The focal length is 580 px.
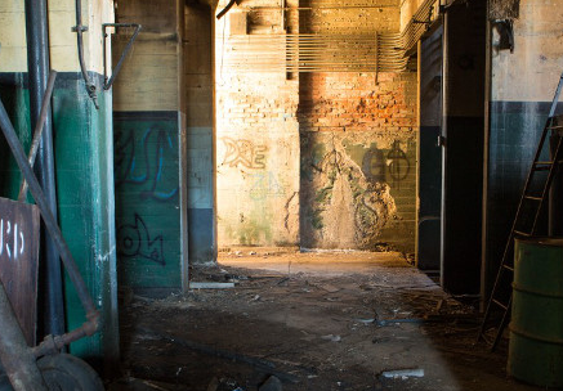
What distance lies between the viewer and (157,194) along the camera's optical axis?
7.24 meters

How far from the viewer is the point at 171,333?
5.49 metres

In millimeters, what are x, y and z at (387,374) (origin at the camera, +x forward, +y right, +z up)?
(4467, 810, -1386)

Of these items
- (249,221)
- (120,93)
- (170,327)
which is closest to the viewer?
(170,327)

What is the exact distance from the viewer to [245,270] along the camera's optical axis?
29.5ft

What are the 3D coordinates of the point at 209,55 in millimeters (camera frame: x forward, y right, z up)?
(9330, -1161, 2227)

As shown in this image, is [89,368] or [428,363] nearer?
[89,368]

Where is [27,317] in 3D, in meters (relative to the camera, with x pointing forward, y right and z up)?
(3.42, -1.54, -0.74)

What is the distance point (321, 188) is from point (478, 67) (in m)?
4.83

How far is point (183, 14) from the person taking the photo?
7747 mm

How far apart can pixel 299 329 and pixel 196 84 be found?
4.96 metres

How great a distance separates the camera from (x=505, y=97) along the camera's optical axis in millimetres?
6119

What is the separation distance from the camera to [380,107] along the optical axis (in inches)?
467

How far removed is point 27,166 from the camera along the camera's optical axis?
6.83ft

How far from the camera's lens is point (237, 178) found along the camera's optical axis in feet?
38.0

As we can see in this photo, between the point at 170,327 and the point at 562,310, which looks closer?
the point at 562,310

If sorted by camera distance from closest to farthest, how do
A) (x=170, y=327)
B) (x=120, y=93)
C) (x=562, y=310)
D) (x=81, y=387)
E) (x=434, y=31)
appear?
(x=81, y=387)
(x=562, y=310)
(x=170, y=327)
(x=120, y=93)
(x=434, y=31)

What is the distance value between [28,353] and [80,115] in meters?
3.36

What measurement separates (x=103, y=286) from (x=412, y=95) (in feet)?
29.6

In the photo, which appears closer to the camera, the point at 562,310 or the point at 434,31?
the point at 562,310

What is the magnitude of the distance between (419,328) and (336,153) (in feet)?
20.9

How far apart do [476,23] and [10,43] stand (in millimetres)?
5645

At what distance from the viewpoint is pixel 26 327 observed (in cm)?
341
